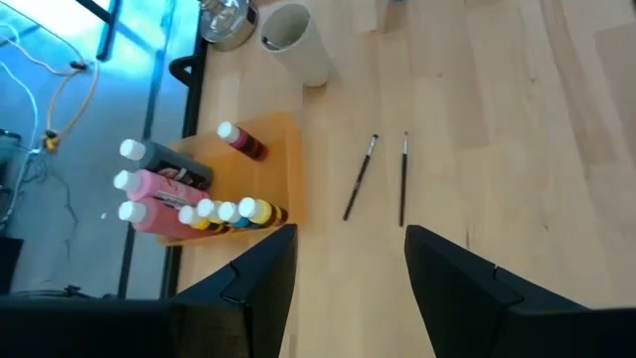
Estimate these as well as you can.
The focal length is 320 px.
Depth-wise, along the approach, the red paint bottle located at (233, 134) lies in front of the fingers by 15.2 inches.
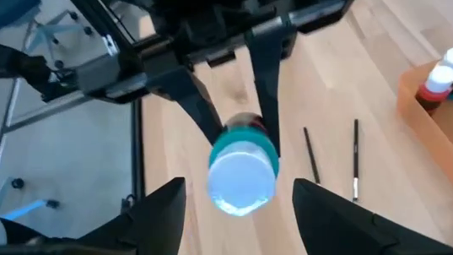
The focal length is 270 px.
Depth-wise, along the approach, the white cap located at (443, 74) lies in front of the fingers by 10.0 inches.
